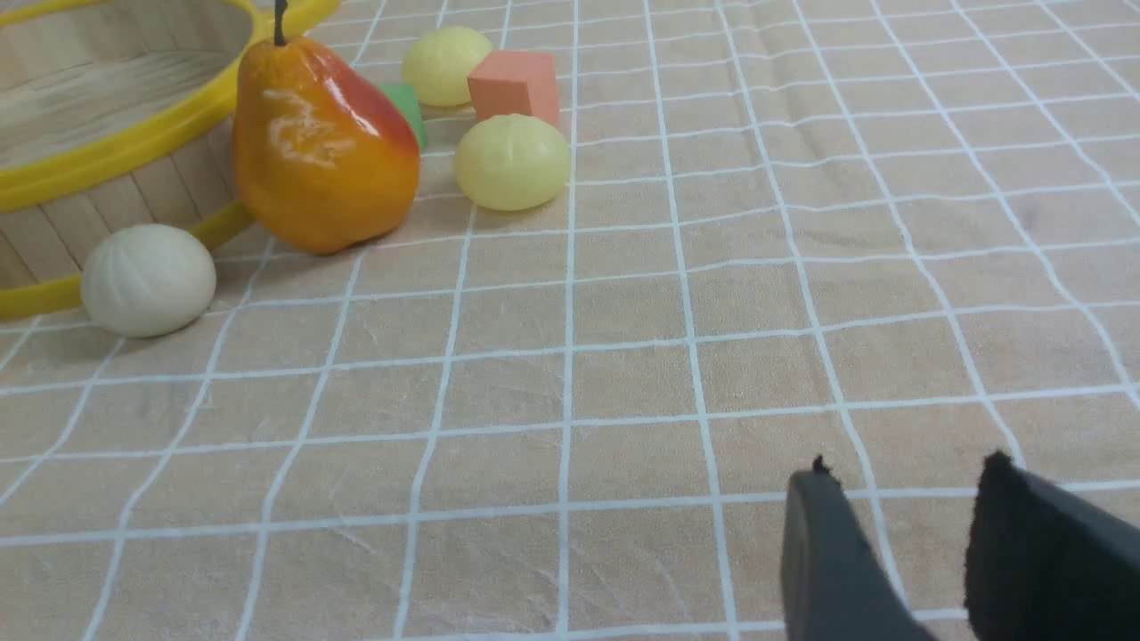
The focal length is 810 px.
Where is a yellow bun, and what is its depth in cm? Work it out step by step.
Position in the image: (512, 154)
Endpoints: (455, 162), (570, 162)
Size in the image = 570 - 455 = 115 px
Physical size ~ 5.5 cm
Distance = focal length * physical size / size in the image = 810 * 5.5 / 115 = 38.7 cm
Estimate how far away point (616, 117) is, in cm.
44.9
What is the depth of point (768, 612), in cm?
23.0
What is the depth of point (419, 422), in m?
0.30
